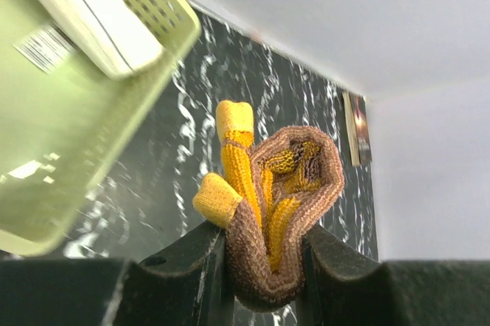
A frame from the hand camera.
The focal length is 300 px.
Relative to the camera, the white label at (46,48) sits at a depth of 30 cm.
The breadth of the white label at (46,48) is about 4 cm.
The depth of the pale green basket at (61,117) is 30 cm.
